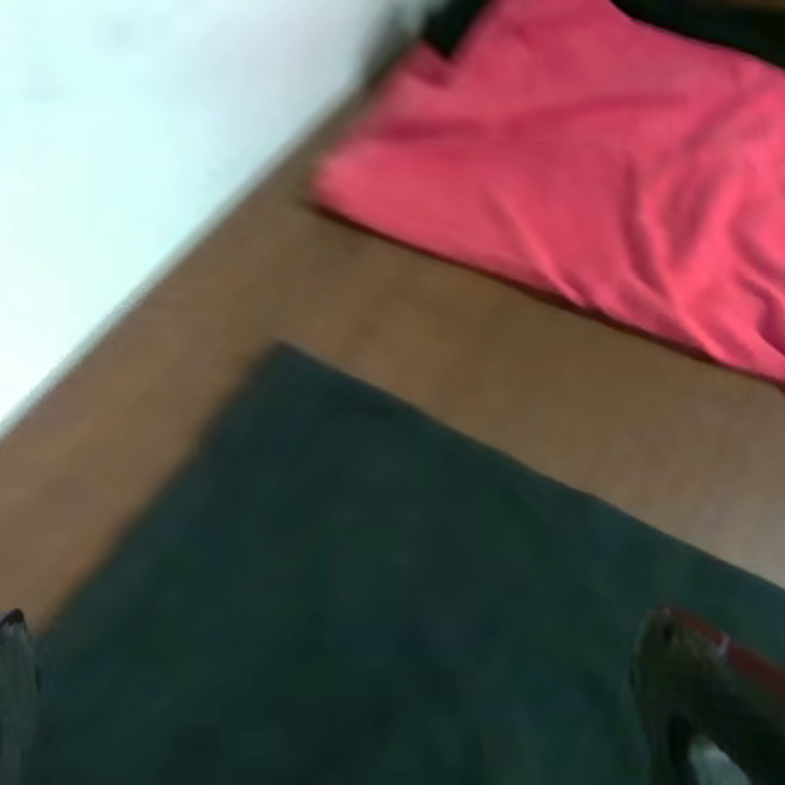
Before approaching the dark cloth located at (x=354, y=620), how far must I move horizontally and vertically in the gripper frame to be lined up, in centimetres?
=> 0.6 cm right and 12.1 cm down
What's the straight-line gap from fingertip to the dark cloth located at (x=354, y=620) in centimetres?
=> approximately 17.9 cm
